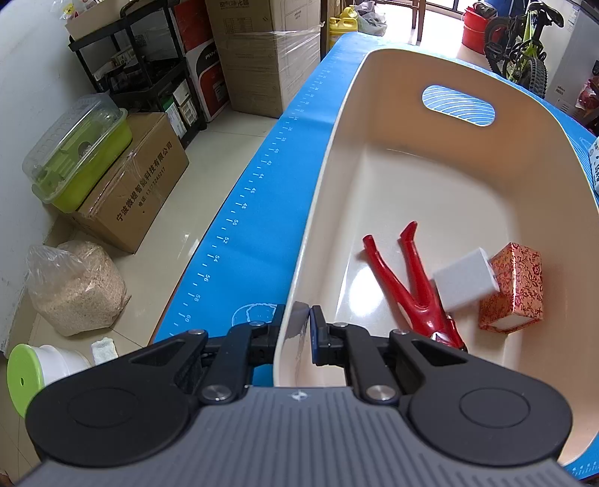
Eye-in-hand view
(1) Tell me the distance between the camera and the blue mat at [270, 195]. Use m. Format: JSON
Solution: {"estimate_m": 0.252}
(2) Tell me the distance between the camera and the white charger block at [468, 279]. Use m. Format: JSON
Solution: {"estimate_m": 0.183}
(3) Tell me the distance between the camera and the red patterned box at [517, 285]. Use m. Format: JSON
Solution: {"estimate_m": 0.152}
